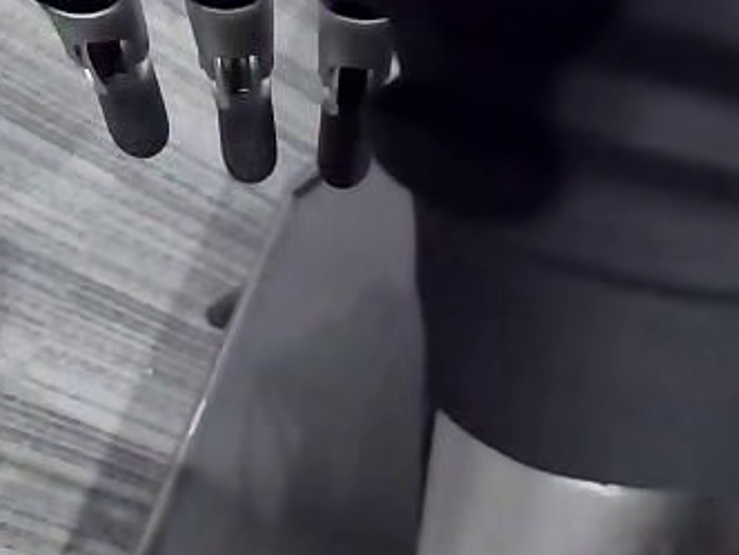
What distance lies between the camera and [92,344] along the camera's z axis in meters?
0.573

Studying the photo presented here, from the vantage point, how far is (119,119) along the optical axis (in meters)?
0.163

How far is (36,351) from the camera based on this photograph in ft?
1.818

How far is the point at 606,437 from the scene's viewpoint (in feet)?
0.236

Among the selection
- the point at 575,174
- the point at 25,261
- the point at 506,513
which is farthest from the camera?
the point at 25,261

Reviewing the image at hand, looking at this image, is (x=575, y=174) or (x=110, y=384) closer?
(x=575, y=174)

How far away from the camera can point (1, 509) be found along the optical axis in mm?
536

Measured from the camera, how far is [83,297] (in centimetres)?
57.1

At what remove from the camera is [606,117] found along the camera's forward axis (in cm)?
5.7

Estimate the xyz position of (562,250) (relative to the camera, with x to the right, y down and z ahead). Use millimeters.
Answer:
(18, -3, 63)

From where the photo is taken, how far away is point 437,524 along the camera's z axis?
0.092 metres

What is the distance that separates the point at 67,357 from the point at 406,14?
0.569m

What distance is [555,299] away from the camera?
6.6 cm

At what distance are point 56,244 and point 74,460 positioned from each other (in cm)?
18.0

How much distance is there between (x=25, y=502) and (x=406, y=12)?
0.593m

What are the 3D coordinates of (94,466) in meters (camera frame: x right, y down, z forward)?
(-0.230, 0.158, 0.567)

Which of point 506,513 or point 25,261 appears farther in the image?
point 25,261

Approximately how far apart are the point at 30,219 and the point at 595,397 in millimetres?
580

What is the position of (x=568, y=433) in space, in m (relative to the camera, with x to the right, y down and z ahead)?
(0.022, 0.017, 0.073)

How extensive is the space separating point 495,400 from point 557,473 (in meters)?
0.011

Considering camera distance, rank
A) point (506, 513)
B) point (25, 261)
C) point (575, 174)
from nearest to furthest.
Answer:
point (575, 174) < point (506, 513) < point (25, 261)
